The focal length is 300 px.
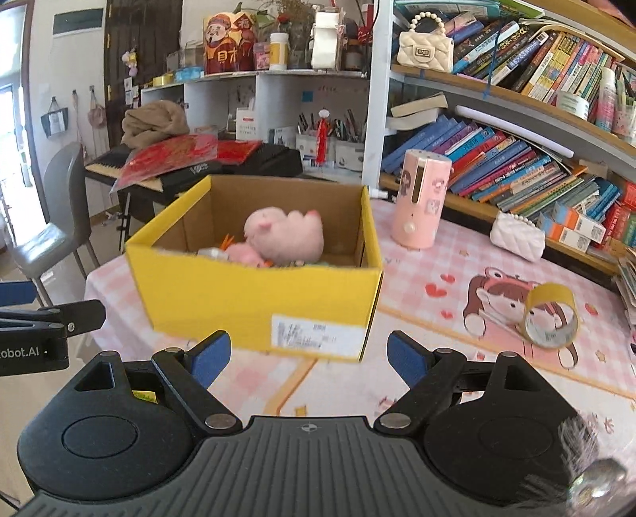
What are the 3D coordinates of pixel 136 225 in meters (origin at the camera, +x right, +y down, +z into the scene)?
(-1.287, -0.292, 1.955)

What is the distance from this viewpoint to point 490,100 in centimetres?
52.3

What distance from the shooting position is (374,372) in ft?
0.924

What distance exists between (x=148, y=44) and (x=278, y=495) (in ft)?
6.823

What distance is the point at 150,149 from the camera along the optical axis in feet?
2.833

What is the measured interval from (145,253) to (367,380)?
242 mm

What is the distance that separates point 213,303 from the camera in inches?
10.41

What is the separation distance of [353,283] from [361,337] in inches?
2.51

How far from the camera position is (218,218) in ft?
1.469

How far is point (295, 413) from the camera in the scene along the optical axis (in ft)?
0.788

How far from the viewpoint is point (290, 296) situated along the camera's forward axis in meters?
0.249

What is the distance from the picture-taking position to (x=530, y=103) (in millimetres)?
416

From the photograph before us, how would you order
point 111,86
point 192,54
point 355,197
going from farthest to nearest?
point 111,86 → point 192,54 → point 355,197

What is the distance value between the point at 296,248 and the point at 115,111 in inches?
92.01

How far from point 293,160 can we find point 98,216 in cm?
225.6

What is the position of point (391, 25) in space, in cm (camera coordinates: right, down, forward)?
(18.3, -52.5, 47.4)

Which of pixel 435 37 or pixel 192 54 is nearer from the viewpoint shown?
pixel 435 37

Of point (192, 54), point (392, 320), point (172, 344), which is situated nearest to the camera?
point (172, 344)

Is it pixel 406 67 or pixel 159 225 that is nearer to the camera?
pixel 159 225

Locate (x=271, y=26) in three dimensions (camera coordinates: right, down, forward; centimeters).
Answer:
(-12.7, -83.6, 79.0)

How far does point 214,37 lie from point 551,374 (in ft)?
3.827

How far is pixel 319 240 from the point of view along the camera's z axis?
0.385 m

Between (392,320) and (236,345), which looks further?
(392,320)
